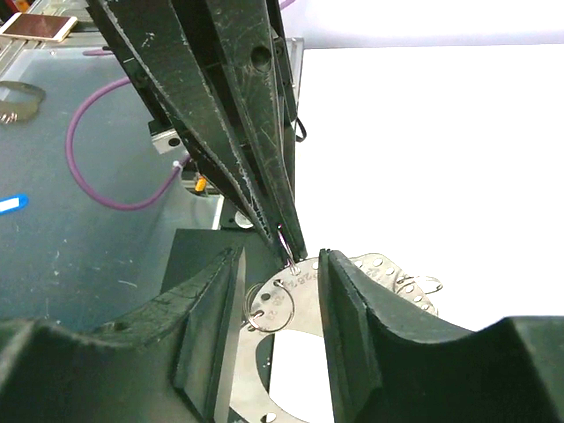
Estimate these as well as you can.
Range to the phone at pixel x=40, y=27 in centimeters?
76.9 centimeters or so.

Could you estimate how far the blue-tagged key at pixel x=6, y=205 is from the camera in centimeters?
Roughly 51.8 centimeters.

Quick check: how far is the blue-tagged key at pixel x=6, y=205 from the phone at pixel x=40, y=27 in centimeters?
About 45.5 centimeters.

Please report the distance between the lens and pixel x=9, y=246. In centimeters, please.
Looks like 48.4 centimeters.

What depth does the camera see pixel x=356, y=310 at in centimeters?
It's roughly 8.5 centimeters from the lens.

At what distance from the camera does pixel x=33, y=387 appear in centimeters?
Pixel x=33, y=387 sits about 3.3 centimeters away.

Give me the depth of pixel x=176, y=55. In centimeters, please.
I'd say 13.5 centimeters.

